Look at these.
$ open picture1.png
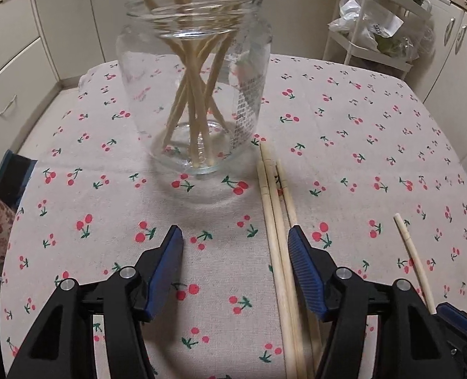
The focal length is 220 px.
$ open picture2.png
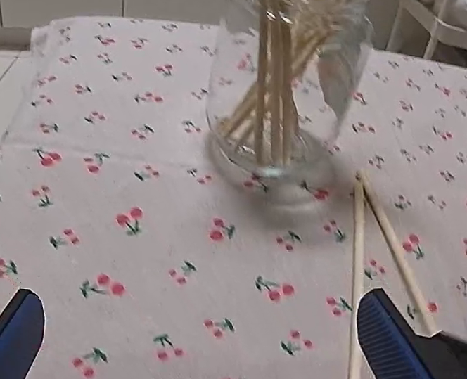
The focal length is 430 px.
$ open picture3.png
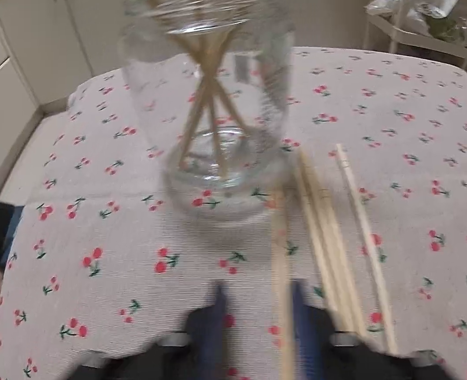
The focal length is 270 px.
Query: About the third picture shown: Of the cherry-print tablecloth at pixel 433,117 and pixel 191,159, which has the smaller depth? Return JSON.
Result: {"value": "pixel 191,159"}
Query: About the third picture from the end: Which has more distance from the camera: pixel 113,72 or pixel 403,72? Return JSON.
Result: {"value": "pixel 403,72"}
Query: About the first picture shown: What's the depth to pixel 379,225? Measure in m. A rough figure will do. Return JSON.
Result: {"value_m": 0.14}
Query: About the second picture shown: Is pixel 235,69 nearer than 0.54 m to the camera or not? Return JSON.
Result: {"value": true}
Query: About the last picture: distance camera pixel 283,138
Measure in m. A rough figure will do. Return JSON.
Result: {"value_m": 0.19}
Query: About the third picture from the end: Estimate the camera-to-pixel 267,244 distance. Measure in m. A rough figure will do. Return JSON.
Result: {"value_m": 0.13}
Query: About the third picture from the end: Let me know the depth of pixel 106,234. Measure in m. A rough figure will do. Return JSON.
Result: {"value_m": 0.12}
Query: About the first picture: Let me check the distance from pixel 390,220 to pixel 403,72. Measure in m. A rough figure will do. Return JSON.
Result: {"value_m": 0.96}
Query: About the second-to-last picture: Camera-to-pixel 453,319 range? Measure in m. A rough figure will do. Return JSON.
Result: {"value_m": 0.20}
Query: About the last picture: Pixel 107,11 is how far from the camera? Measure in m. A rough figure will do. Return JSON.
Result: {"value_m": 0.77}
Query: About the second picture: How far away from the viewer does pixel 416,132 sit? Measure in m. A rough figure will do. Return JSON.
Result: {"value_m": 0.32}
